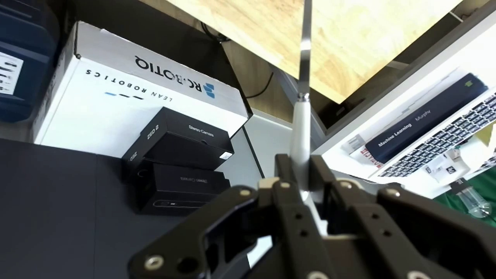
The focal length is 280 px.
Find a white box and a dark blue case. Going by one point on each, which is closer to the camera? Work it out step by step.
White box: pixel (116, 80), depth ~ 54.6 cm
Dark blue case: pixel (384, 146), depth ~ 60.6 cm
Compare the depths: 54.6 < 60.6
Answer: white box
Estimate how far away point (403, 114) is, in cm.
60.8
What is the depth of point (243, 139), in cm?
130.7
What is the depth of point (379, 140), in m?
0.62
